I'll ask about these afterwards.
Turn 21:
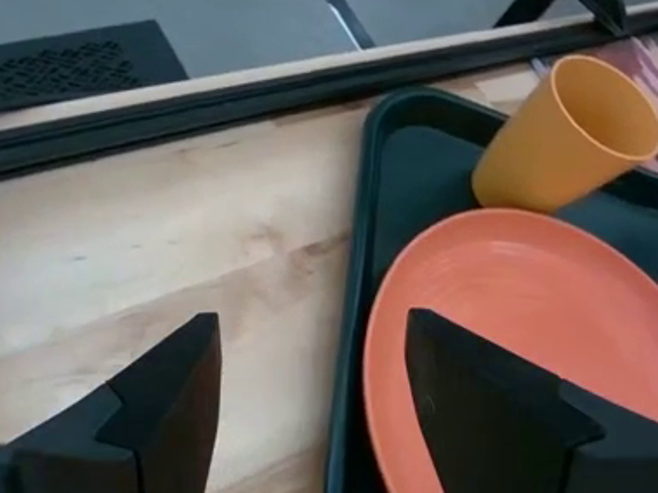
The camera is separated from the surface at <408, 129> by 433 mm.
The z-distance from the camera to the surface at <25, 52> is 618 mm.
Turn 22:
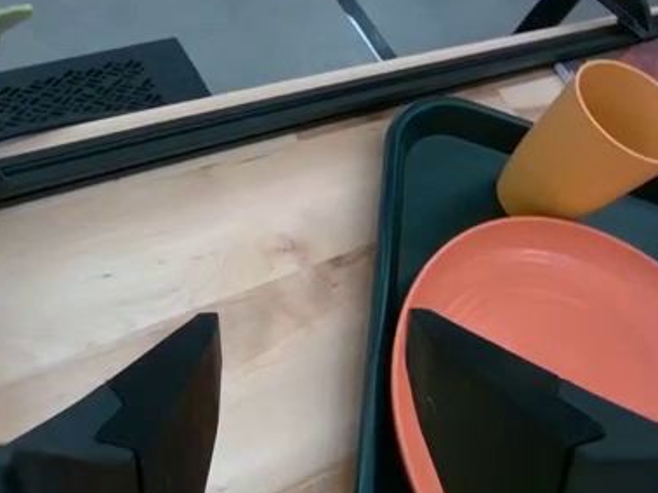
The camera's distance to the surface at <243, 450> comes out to 281 mm.
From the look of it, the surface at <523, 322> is 372 mm from the camera.
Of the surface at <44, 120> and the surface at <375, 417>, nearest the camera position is the surface at <375, 417>.
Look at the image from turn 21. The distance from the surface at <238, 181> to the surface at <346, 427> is 162 mm.
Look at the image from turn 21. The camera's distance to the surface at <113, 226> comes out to 306 mm.
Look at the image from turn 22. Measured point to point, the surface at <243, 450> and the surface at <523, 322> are 195 mm apart.
